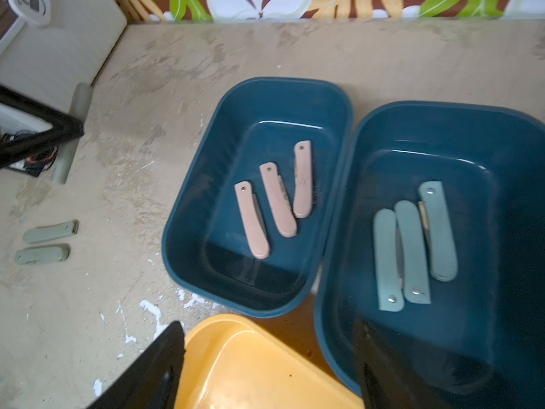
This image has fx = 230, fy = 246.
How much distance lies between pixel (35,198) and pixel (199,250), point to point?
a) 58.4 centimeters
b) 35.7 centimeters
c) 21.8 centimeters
b) 35.7 centimeters
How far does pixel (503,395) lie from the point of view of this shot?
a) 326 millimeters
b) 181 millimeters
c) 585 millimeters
b) 181 millimeters
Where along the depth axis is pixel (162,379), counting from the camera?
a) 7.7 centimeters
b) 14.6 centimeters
a) 7.7 centimeters
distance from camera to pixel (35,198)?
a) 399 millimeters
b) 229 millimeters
a) 399 millimeters
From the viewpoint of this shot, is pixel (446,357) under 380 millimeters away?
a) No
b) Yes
b) Yes
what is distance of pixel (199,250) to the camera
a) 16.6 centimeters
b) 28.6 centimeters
b) 28.6 centimeters
